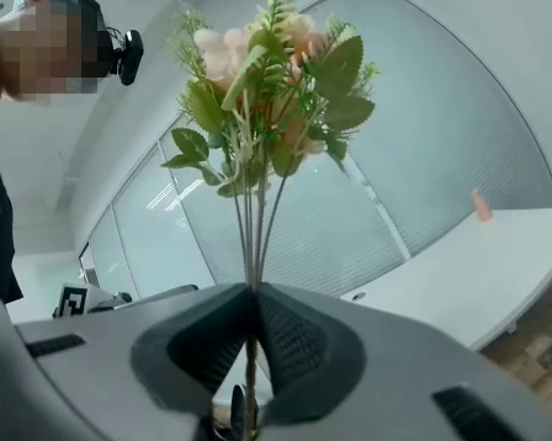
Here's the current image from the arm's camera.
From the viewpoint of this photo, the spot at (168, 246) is 4 feet away.
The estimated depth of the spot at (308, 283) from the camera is 3 feet.
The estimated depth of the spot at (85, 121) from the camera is 5 feet.
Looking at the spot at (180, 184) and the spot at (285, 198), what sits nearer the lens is the spot at (285, 198).
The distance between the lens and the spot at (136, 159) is 5 feet.
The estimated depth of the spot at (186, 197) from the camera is 4 feet.
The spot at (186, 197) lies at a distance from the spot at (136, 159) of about 3 feet.
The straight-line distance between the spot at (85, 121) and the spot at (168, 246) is 7 feet.
